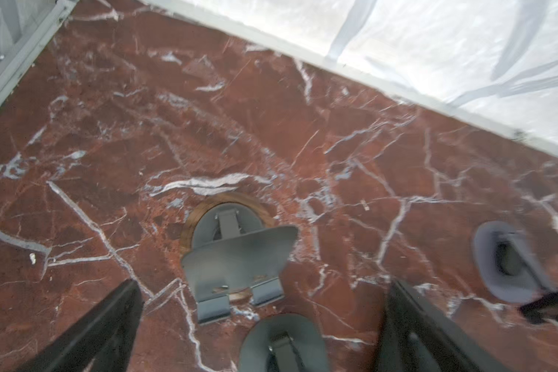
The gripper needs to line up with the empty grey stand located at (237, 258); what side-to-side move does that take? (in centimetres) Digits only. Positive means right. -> -1.5
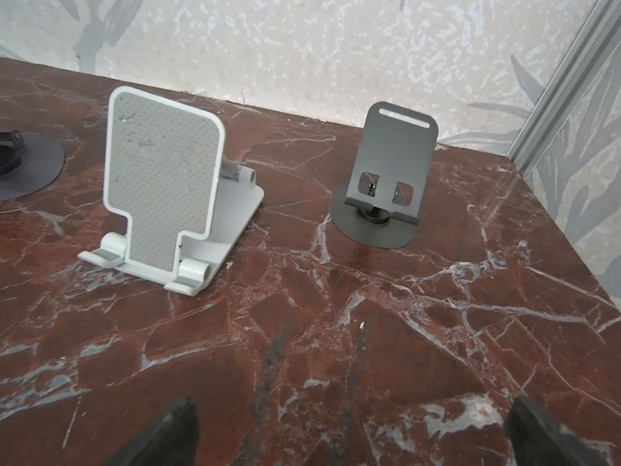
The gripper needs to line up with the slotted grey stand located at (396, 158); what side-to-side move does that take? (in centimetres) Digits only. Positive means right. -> +4.1
